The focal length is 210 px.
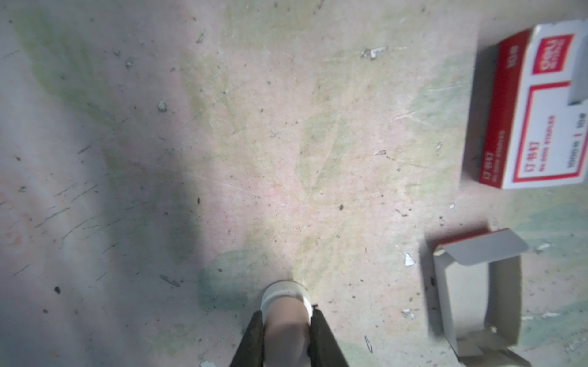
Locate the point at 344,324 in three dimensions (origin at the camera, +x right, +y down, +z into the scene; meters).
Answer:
(0.034, 0.068, 0.120)

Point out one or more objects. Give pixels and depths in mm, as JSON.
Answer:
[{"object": "pale pink stapler", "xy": [283, 330], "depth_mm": 79}]

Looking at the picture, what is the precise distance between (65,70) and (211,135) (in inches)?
2.58

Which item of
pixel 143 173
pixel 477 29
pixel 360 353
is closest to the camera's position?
pixel 477 29

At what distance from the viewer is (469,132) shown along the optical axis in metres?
0.09

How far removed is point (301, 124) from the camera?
0.297ft

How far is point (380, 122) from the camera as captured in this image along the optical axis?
0.09 metres

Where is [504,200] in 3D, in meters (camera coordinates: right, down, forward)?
(0.101, 0.000, 0.096)

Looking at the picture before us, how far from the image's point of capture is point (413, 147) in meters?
0.09

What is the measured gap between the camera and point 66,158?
3.92 inches

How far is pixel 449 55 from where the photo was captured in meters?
0.08

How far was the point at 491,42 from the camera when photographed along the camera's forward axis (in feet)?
0.26

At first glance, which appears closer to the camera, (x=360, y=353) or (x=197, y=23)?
(x=197, y=23)

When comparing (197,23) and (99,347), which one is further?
(99,347)

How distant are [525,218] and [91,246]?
0.726 feet

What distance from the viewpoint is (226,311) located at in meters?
0.12

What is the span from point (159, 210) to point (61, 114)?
5.7 centimetres

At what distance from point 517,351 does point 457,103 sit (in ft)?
0.46
